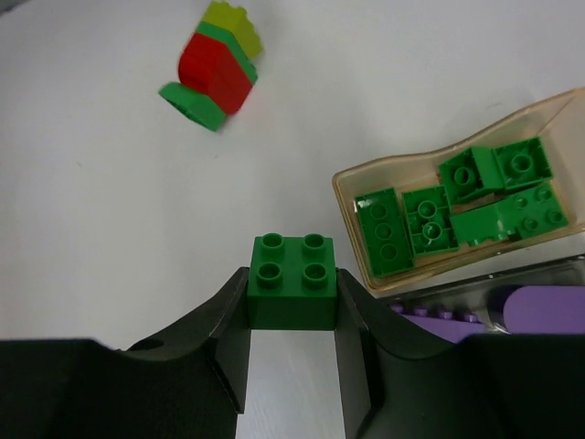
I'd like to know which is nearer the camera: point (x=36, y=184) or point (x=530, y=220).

point (x=530, y=220)

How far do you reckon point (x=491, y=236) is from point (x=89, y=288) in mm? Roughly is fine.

345 millimetres

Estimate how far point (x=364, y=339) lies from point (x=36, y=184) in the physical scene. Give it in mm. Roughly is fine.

419 millimetres

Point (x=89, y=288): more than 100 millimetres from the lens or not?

yep

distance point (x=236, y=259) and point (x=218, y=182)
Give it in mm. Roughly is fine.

72 millimetres

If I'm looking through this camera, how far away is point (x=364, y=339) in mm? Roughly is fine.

78 millimetres

